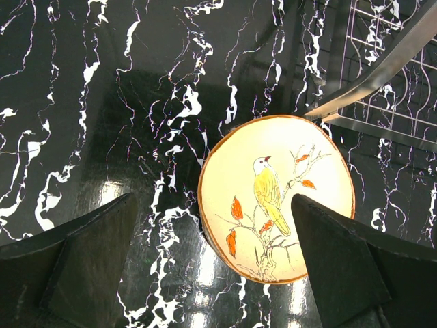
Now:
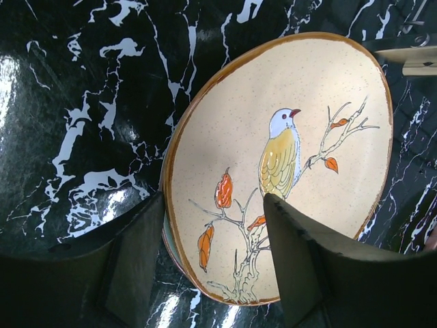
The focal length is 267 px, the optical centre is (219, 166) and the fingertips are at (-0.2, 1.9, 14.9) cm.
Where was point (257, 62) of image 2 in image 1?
[232, 139]
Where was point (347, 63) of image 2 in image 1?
[289, 126]
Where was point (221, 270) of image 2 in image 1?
[246, 259]
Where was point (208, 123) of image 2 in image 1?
[216, 173]
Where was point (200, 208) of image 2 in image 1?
[223, 219]
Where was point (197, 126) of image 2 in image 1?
[209, 174]
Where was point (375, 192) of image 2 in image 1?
[349, 197]
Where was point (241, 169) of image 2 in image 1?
[243, 195]
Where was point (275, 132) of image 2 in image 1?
[258, 171]
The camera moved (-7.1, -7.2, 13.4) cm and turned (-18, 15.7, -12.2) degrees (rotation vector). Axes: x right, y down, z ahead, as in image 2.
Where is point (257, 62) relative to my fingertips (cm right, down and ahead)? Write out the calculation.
Match in image 1: (232, 139)
Lens distortion: small
Corrected for the turn = (232, 139) rotated by (18, -15.7, 12.2) degrees = (171, 42)
Disparity in x = 171 - 257 = -86 px
Pixels from centre = 171 - 219 = -48 px
Depth = (focal length * move right - pixels from centre * move ahead) / disparity = (267 * (-7.1) - (-48) * 13.4) / (-86) = (-1895.7 - (-643.2)) / (-86) = -1252.5 / (-86) = 14.6 cm
Right of the camera = (x - centre x) * depth / focal length = (257 - 219) * 14.6 / 267 = 2.1 cm
Down from the camera = (y - centre y) * depth / focal length = (62 - 166) * 14.6 / 267 = -5.7 cm
Offset = (right, down, depth) - fingertips = (2.1, -5.7, 14.6) - (-0.2, 1.9, 14.9) = (2.3, -7.6, -0.3) cm
Would closing now pinch that exact spot? no
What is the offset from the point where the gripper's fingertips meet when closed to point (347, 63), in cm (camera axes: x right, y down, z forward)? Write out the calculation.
Match in image 1: (289, 126)
Lens distortion: small
Corrected for the turn = (289, 126) rotated by (18, -15.7, 12.2) degrees = (234, 46)
Disparity in x = 234 - 347 = -113 px
Pixels from centre = 234 - 219 = 15 px
Depth = (focal length * move right - pixels from centre * move ahead) / disparity = (267 * (-7.1) - 15 * 13.4) / (-113) = (-1895.7 - 201) / (-113) = -2096.7 / (-113) = 18.6 cm
Right of the camera = (x - centre x) * depth / focal length = (347 - 219) * 18.6 / 267 = 8.9 cm
Down from the camera = (y - centre y) * depth / focal length = (63 - 166) * 18.6 / 267 = -7.2 cm
Offset = (right, down, depth) - fingertips = (8.9, -7.2, 18.6) - (-0.2, 1.9, 14.9) = (9.1, -9.1, 3.7) cm
Would closing now pinch that exact spot? no
